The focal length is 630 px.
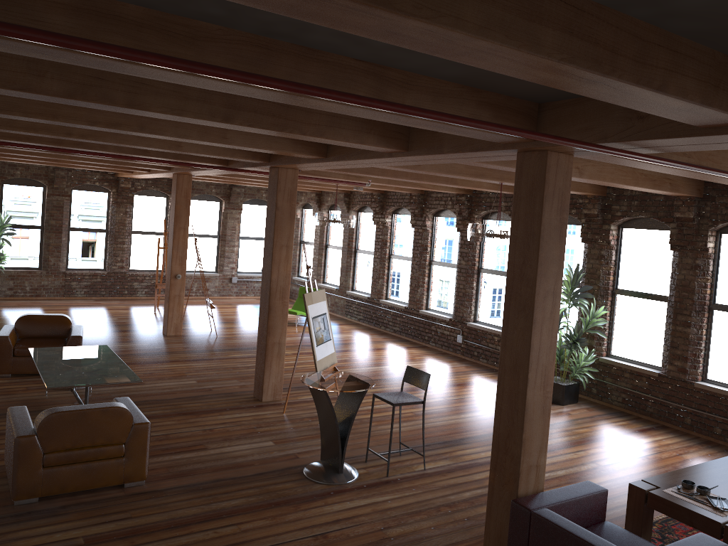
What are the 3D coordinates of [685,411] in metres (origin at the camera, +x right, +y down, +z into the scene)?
(4.30, 2.23, 8.41)

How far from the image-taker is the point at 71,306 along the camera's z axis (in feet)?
47.0

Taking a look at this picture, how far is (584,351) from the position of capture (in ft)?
30.2

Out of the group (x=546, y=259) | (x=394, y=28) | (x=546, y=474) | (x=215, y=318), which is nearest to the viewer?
(x=394, y=28)

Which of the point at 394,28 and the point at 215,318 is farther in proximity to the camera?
the point at 215,318

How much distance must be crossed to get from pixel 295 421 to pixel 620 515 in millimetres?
3678

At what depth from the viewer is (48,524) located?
4.78 m

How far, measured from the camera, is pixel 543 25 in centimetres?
227

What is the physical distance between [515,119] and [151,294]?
14054 millimetres

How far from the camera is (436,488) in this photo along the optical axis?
597 centimetres

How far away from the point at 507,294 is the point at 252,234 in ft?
46.2

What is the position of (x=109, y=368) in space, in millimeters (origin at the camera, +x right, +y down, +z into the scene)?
(-2923, 1430, 7223)

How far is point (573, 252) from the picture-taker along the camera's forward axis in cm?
1026

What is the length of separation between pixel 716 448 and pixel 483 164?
485cm

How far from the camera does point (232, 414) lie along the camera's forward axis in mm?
7666

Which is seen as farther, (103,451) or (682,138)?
(103,451)

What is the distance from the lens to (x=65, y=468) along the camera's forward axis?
17.1ft

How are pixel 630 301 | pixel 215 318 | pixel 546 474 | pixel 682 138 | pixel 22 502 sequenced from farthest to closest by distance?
pixel 215 318 → pixel 630 301 → pixel 546 474 → pixel 22 502 → pixel 682 138

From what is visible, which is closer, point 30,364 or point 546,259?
point 546,259

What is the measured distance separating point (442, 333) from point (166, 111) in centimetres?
908

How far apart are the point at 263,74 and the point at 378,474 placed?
436cm

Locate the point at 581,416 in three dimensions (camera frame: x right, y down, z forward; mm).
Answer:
(3005, 2394, 8713)

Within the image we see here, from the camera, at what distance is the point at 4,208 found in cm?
1468
